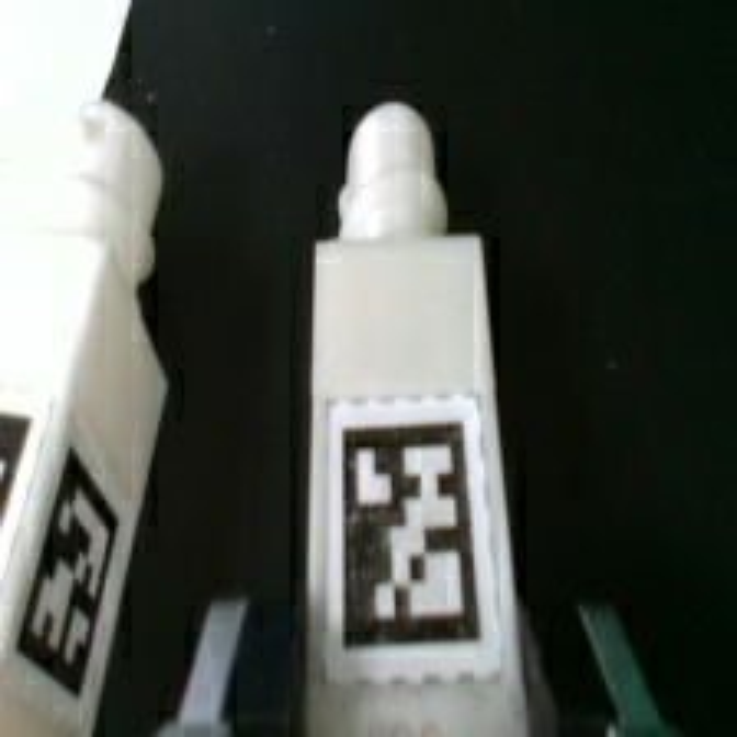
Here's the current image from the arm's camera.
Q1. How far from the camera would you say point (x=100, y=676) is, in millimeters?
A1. 101 millimeters

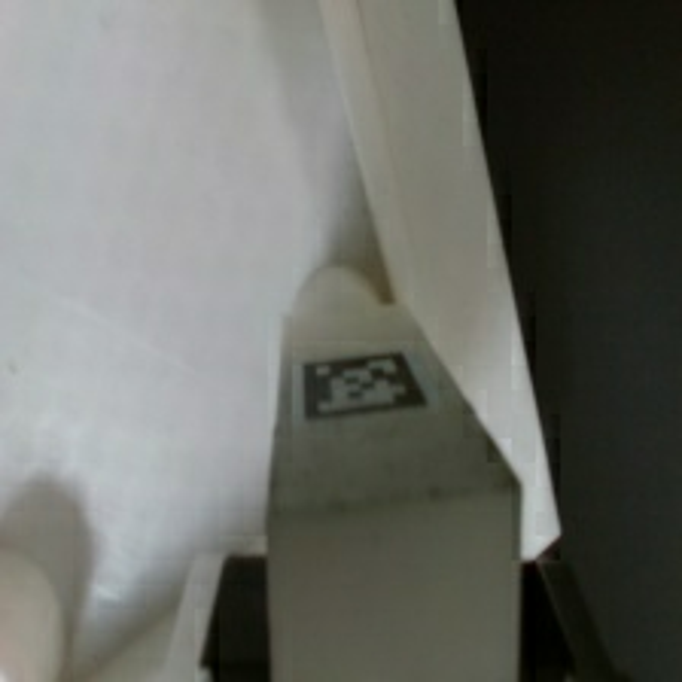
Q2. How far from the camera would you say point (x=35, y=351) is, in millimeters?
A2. 141 millimeters

